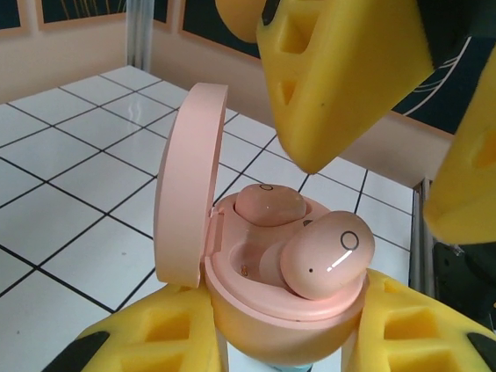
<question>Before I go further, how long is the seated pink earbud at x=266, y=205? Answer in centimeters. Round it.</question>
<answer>2</answer>
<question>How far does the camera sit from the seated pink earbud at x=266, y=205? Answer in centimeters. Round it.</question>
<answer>10</answer>
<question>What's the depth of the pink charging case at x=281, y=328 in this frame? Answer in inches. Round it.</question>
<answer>3</answer>
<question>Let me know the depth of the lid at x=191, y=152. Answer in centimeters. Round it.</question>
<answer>7</answer>
